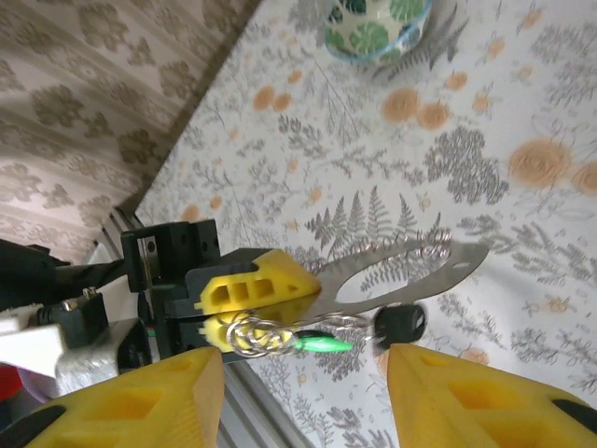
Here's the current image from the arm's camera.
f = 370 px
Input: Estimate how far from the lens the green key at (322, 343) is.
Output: 18.6 cm
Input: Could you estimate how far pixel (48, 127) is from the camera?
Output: 56.1 cm
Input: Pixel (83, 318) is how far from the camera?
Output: 14.4 cm
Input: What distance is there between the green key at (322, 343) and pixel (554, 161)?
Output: 23.8 cm
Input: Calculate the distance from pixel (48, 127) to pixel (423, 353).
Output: 66.3 cm
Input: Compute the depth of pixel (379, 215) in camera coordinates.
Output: 35.7 cm
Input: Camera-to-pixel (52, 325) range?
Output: 14.1 cm
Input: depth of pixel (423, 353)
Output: 8.2 cm
